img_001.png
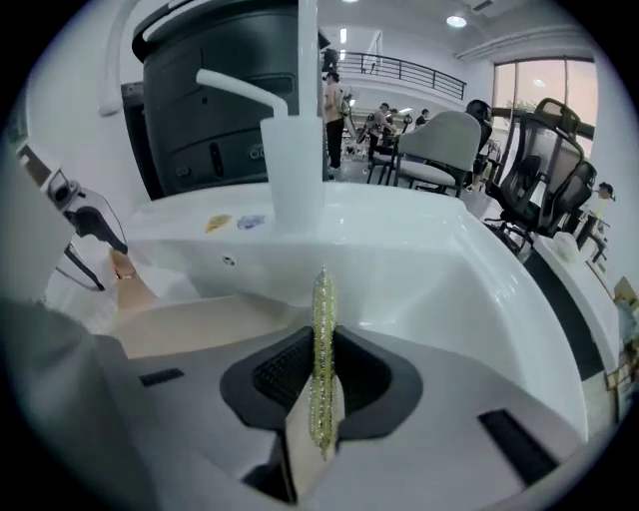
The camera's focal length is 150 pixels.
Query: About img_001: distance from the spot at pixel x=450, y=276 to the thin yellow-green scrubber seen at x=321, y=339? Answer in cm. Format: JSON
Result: {"value_cm": 15.4}
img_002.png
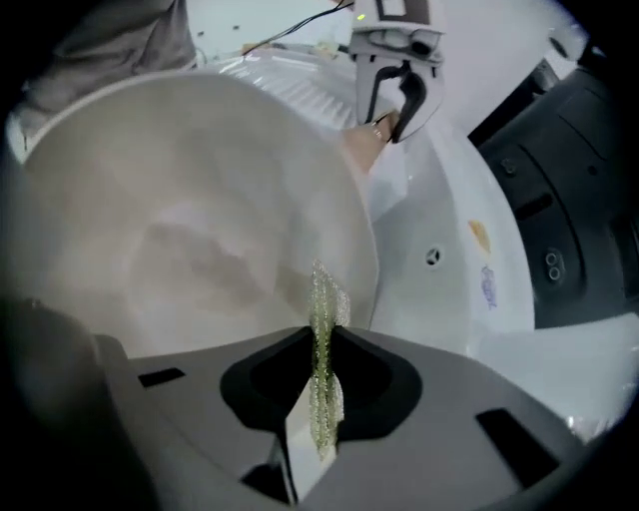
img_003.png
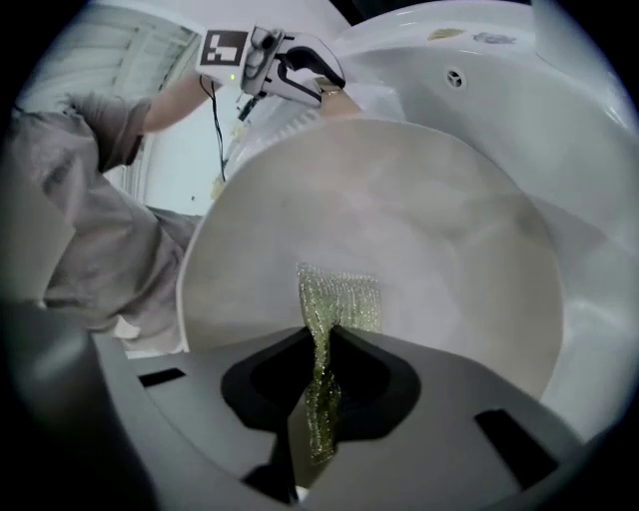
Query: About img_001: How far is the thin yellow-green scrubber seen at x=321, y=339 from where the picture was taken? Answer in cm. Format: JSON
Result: {"value_cm": 9.5}
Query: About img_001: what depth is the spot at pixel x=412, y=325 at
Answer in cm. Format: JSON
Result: {"value_cm": 17.8}
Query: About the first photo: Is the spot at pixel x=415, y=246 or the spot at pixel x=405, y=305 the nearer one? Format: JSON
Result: {"value": "spot at pixel x=415, y=246"}
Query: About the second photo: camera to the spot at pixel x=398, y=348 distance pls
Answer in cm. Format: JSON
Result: {"value_cm": 6.2}
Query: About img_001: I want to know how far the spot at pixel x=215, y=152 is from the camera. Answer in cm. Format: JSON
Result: {"value_cm": 28.5}
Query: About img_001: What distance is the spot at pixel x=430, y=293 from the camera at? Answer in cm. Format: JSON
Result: {"value_cm": 16.0}
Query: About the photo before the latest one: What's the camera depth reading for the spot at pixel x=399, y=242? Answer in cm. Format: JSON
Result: {"value_cm": 17.3}
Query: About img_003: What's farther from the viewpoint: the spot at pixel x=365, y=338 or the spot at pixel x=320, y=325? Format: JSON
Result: {"value": "spot at pixel x=320, y=325"}
